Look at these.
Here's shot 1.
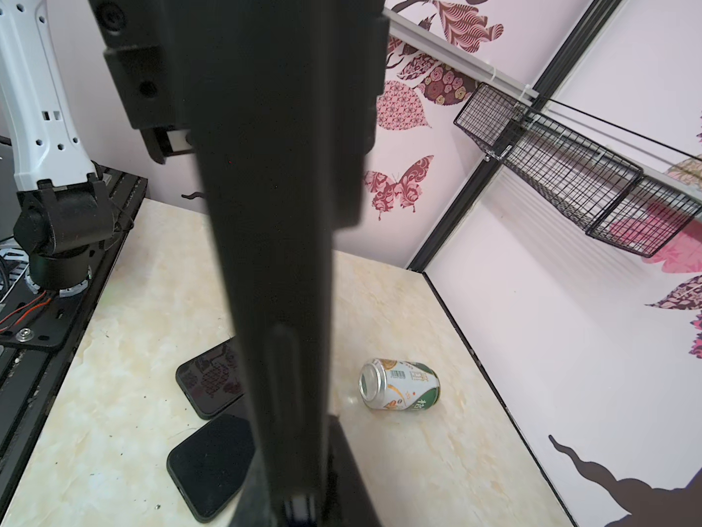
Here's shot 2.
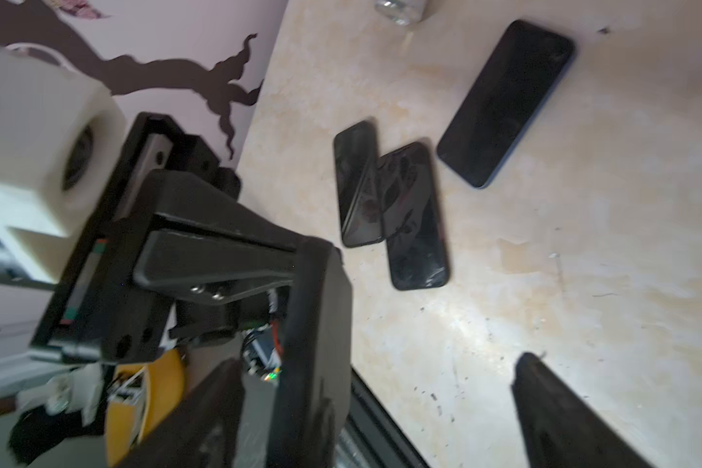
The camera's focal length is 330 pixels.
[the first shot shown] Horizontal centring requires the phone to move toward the right.
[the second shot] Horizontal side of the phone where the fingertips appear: left
